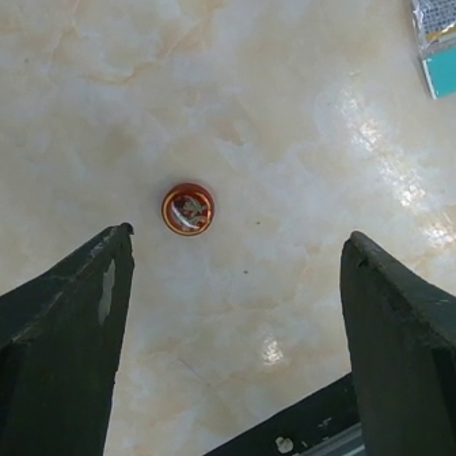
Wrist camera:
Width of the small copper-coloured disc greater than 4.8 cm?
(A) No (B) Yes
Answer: (A) No
